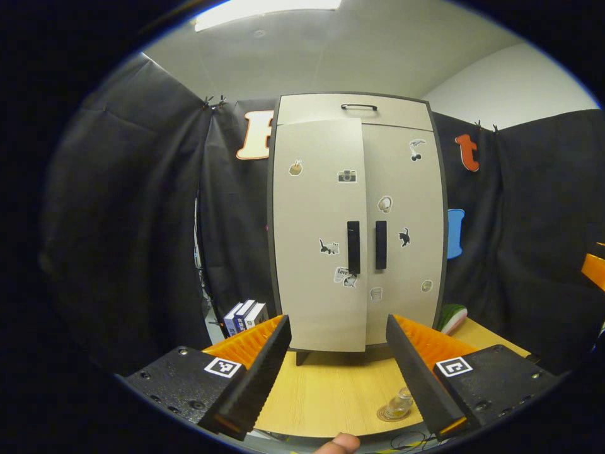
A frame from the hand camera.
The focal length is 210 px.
Query: Depth reading at pixel 296,326?
Result: Depth: 0.505m.
Query: I want to know how far the watermelon slice @ 452,317 is from the camera.
Result: It's about 0.560m away.
Query: Say whether the pale cabinet @ 358,224 sits closer to the lens than pixel 447,177 does.
Result: yes
Query: Can you tell how far pixel 302,317 is from the camera?
Result: That's 0.497m.
Query: How much distance separates the camera from pixel 380,350?
Result: It's about 0.610m away.
Query: What's the range from the camera to pixel 483,302?
Result: It's about 0.707m away.
